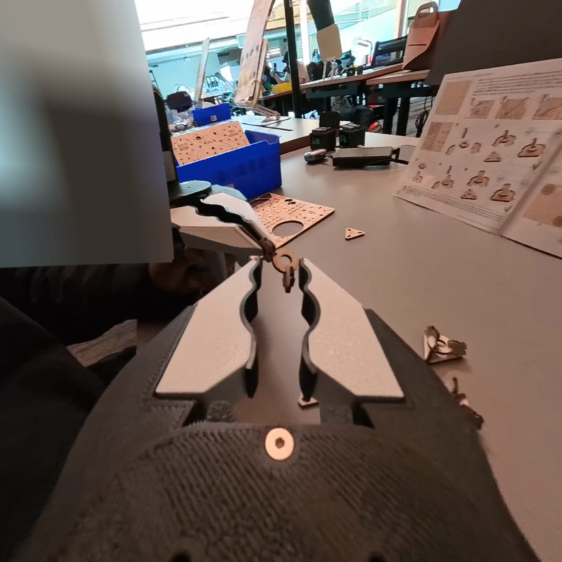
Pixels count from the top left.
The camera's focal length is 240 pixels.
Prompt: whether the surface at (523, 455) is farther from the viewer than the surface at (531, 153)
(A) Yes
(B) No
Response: (B) No

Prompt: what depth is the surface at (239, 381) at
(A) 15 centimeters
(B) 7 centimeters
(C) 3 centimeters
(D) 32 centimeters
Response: (B) 7 centimeters

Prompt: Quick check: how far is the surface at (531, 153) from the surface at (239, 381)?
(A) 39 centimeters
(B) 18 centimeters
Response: (A) 39 centimeters

